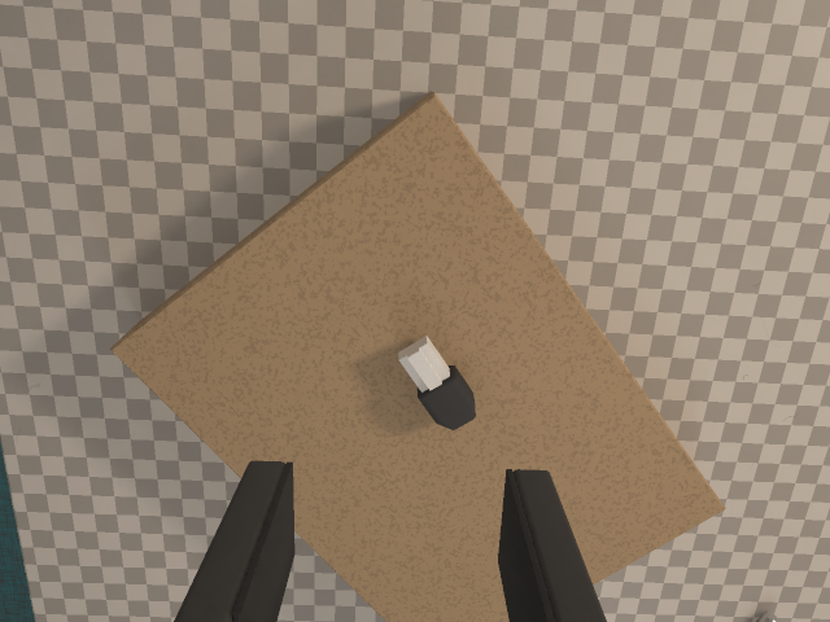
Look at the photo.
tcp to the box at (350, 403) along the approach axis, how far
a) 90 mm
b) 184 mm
a
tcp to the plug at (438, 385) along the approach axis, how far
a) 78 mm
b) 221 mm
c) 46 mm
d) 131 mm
a
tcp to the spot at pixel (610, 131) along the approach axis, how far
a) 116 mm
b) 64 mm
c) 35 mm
a
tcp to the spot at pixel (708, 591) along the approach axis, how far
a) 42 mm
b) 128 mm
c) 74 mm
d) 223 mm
b
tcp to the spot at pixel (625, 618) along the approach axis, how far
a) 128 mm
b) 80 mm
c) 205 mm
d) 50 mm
a
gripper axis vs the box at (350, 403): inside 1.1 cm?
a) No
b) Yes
a
